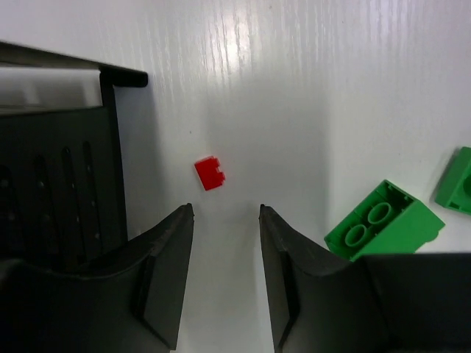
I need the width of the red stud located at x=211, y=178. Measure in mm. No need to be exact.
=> around 11 millimeters
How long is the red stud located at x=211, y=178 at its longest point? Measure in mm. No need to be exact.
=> around 16 millimeters
